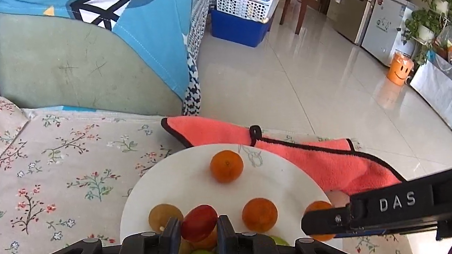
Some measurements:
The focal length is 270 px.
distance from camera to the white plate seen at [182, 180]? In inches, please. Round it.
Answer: 10in.
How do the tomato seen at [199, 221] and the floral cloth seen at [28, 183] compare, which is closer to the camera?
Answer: The tomato.
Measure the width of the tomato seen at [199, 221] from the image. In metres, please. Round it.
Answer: 0.02m.
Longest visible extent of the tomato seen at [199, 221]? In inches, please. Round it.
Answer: 1in.
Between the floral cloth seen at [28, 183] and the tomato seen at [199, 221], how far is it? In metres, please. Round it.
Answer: 0.22m.
